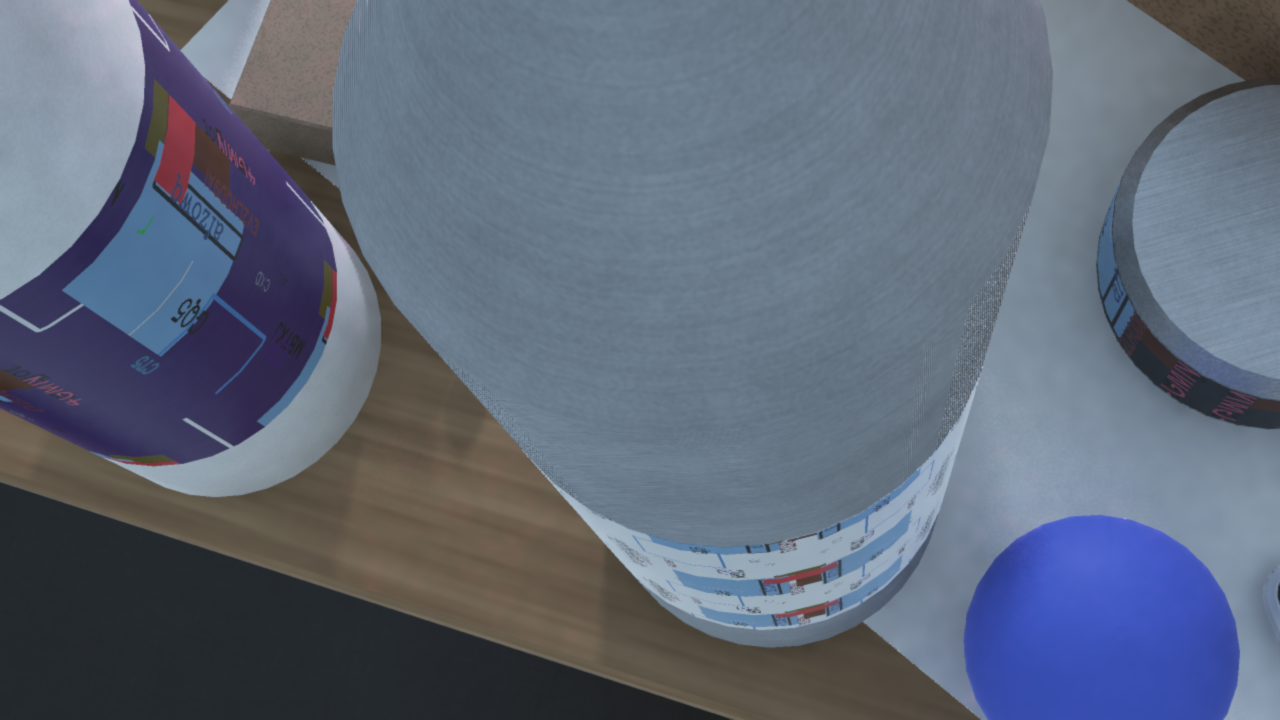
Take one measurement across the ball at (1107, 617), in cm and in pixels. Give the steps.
Physical span ≈ 5.7 cm
Opposite edges: (966, 617), (1233, 617)
Span in the image = 1233 − 966 = 267 px
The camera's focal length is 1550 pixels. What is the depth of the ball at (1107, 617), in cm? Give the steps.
Distance = focal length × physical span ÷ span in the image = 1550 × 5.7 ÷ 267 = 33.1 cm
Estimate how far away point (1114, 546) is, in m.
0.340
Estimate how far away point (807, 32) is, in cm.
14.3
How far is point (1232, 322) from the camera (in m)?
0.370
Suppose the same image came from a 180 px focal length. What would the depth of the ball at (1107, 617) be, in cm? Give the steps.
Distance = focal length × physical span ÷ span in the image = 180 × 5.7 ÷ 267 = 3.8 cm
